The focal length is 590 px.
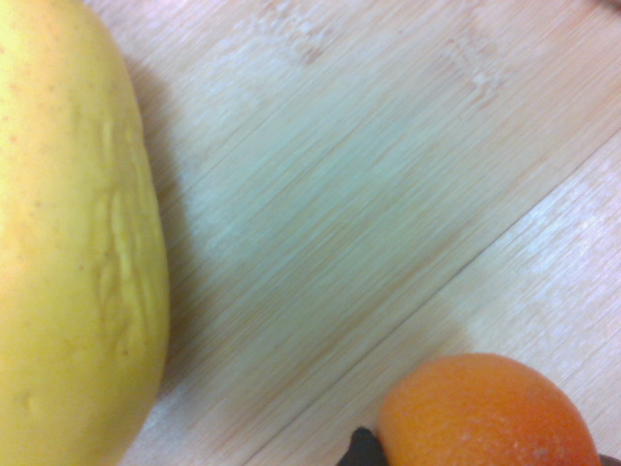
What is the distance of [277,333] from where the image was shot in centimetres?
18.6

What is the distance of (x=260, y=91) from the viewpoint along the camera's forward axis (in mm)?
184

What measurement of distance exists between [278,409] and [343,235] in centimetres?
5.9

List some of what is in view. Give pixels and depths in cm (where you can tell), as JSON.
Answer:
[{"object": "tangerine", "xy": [485, 412]}, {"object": "tray", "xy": [369, 193], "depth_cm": 18.7}]

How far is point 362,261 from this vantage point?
0.613 ft

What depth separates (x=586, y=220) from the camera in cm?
19.2

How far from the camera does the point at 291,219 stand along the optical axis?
18.6cm

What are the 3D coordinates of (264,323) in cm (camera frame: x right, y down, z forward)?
(-1.5, 3.0, 18.5)

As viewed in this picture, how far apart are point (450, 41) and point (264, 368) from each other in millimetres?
119

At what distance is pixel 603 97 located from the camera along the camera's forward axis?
19.1cm

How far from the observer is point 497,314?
0.190 metres

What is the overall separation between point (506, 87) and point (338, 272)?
80 mm

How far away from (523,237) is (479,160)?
0.094 ft

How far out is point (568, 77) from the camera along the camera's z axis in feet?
0.623

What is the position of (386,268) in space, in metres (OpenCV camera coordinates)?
(0.024, 0.013, 0.188)
